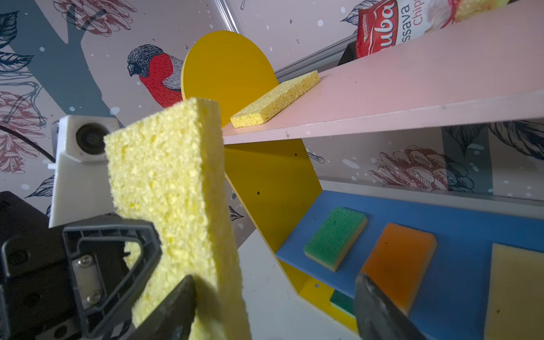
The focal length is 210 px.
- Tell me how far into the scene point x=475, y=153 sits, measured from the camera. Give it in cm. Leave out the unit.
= 49.7
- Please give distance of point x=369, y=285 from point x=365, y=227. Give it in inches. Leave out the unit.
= 13.9
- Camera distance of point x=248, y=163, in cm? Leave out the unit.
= 41.0
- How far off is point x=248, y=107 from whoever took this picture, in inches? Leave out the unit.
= 11.9
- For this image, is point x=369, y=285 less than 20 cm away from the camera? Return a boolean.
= true
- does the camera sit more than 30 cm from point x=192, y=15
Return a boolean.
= true
